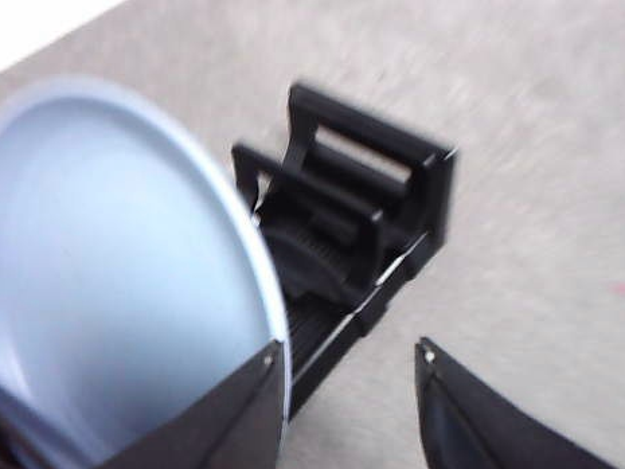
**Question:** Quick one: depth of the spot at pixel 289,77?
**Answer:** 52.7 cm

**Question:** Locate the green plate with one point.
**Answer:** not in frame

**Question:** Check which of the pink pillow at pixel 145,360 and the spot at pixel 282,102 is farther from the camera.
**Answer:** not found

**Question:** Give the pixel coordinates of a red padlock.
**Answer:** not in frame

**Question:** What's the depth of the blue plate at pixel 112,269 in this frame?
**Answer:** 28.2 cm

